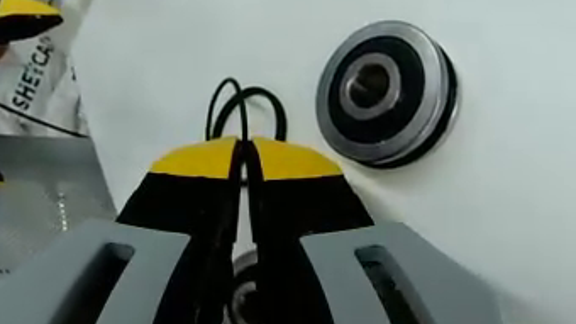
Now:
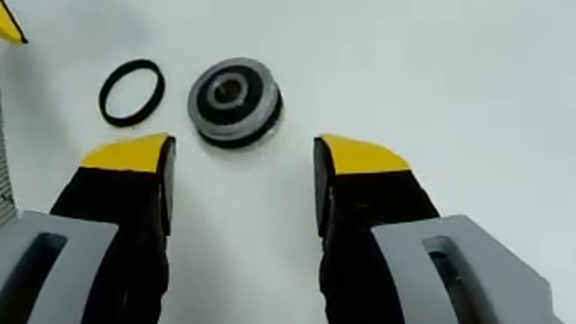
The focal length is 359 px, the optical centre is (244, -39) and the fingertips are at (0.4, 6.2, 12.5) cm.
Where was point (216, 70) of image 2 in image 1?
[334, 68]
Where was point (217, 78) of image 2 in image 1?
[347, 76]
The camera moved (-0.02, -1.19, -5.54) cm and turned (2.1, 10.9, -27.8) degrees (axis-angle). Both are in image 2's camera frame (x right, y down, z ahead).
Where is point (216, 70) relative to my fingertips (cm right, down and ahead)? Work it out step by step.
Same point in image 1: (334, 68)
Lens distortion: too large to triangulate
Depth ~ 16.7 cm
Right of the camera ~ -1.4 cm
Down from the camera ~ 5.2 cm
From the fingertips = (right, down, depth) - fingertips = (-1.4, 5.2, 16.7) - (0.4, 6.2, 12.5) = (-1.8, -1.0, 4.2) cm
Between the fingers? no
